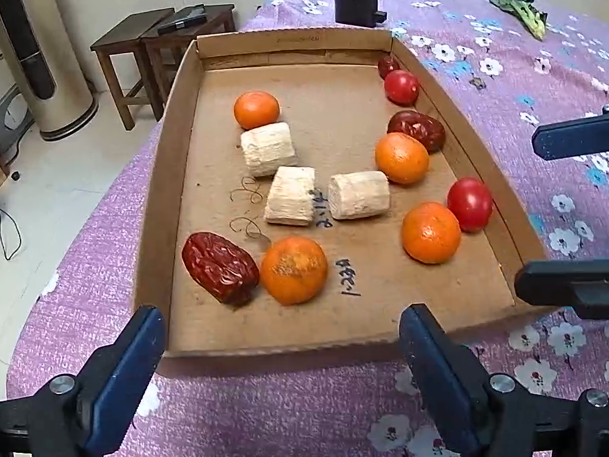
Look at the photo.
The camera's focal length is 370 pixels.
From the camera's angle, does the wrinkled dark red date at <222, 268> head right if it's pushed away from the red tomato at <469, 195>? no
Does moving the red tomato at <469, 195> to the image centre require increasing its x-coordinate? no
With image rows numbered from the top starting at zero, is the row number of the wrinkled dark red date larger than that of the red tomato at <469, 195>? yes
If a robot asked for the item further left, in the camera's view, chose wrongly, which did it take, the wrinkled dark red date or the beige chunk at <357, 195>? the beige chunk
